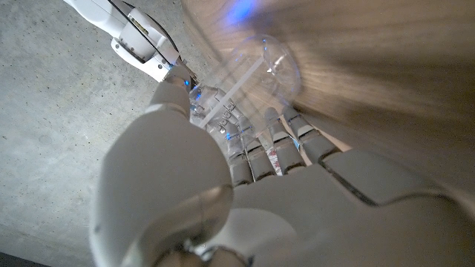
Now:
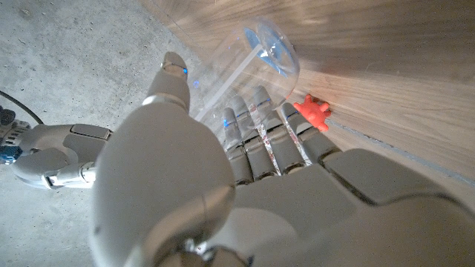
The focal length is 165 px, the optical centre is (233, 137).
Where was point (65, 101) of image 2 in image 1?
[126, 109]
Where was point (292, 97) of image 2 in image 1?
hidden
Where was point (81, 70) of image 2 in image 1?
[144, 90]
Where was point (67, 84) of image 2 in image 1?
[132, 98]
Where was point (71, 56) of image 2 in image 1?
[141, 80]
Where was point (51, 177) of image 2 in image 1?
hidden
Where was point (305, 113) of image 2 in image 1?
hidden
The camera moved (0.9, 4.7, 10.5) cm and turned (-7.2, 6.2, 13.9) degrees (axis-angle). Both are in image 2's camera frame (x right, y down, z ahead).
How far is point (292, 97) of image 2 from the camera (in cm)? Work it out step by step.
Same point in image 1: hidden, so can't triangulate
Estimated depth ≈ 34.9 cm
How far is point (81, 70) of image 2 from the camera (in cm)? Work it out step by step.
Same point in image 1: (144, 90)
Lens distortion: small, but non-square pixels can throw off triangulation
Estimated depth ≈ 62.6 cm
